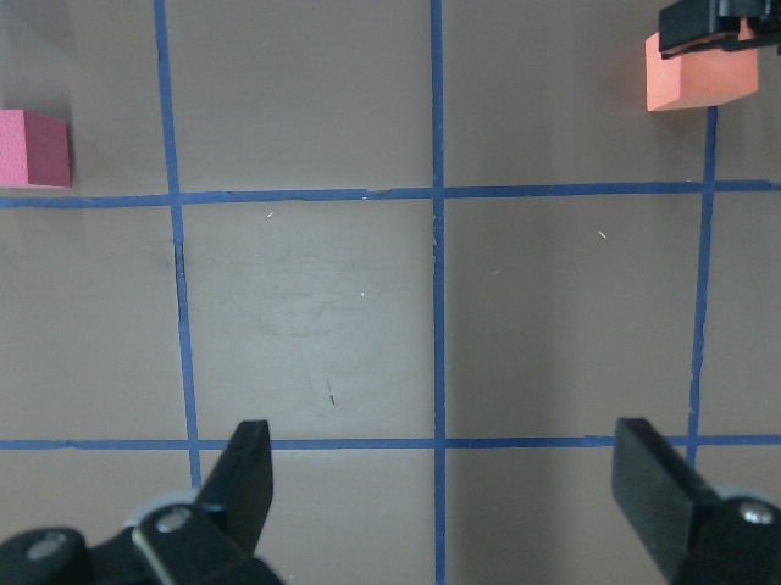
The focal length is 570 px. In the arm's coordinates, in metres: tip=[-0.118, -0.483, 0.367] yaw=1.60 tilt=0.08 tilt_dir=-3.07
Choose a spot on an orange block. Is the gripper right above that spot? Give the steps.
Orange block: at (705, 78)
Where the gripper would land: (424, 281)
Gap right in the picture ≈ 0.216 m
Gap up in the picture ≈ 0.160 m
Picture right, in the arm's axes = (cos(yaw), sin(yaw)) = (cos(1.60), sin(1.60)) = (-0.029, 1.000)
Picture up, in the arm's axes = (-sin(yaw), cos(yaw)) = (-1.000, -0.029)
Move = gap right × picture right + gap up × picture up = 0.216 × (-0.029, 1.000) + 0.160 × (-1.000, -0.029) = (-0.166, 0.211) m
Goal = tip + move = (-0.118, -0.483) + (-0.166, 0.211) = (-0.284, -0.272) m
Distance to move = √((-0.166)² + 0.211²) = 0.268 m
Lined up (within 0.02 m)? 0.268 ≥ 0.02, so no
